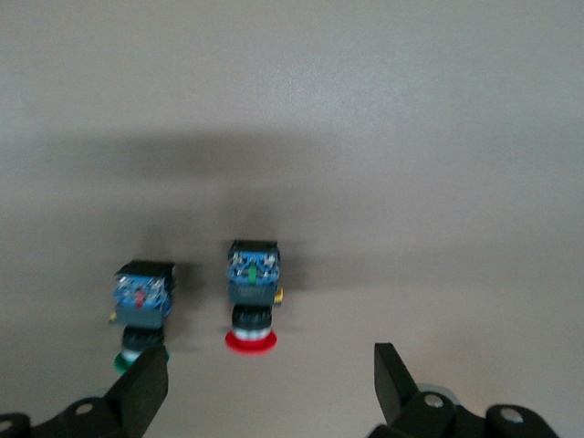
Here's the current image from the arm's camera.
### Can you tell how far the surface at [418, 137] is from the camera? (in centimeters) Format: JSON
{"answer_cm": 25.0}

### Is the surface at [402, 345] more distant from the camera than 70 centimeters? Format: JSON
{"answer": false}

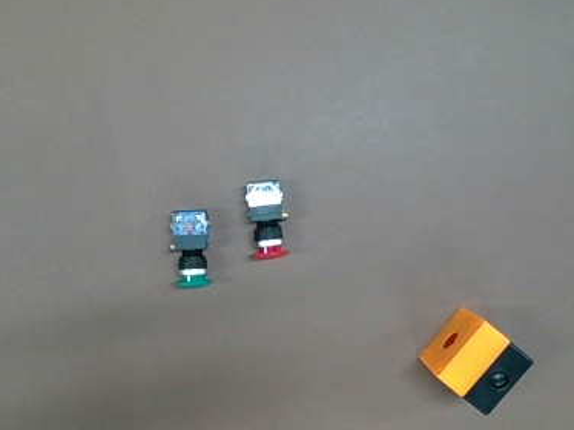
### Can you tell how far the surface at [80, 269] is from the camera? (in centimeters) Format: JSON
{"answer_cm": 62.7}

### Is the surface at [254, 83] more distant from the camera than 30 centimeters? Format: JSON
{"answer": true}

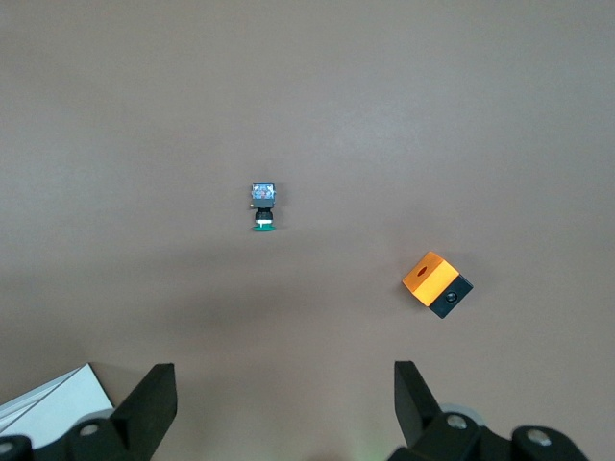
### Can you tell how far the surface at [110, 274] is from the camera? (in centimeters) Format: JSON
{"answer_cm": 66.4}

### Is the surface at [453, 435] more distant from the camera than 20 centimeters? Format: JSON
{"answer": false}

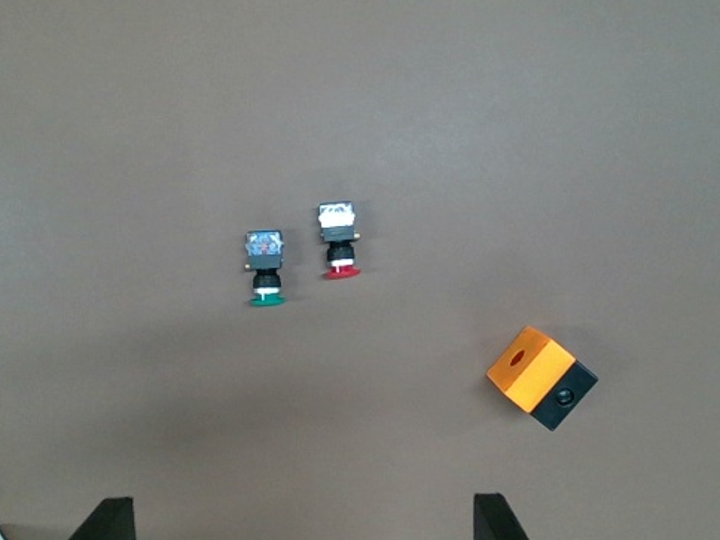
### Can you tell how far the surface at [305, 186] is from the camera? (in centimeters) Format: JSON
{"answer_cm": 61.9}

### Is the surface at [579, 31] more distant from the camera than 100 centimeters? Format: JSON
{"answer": false}

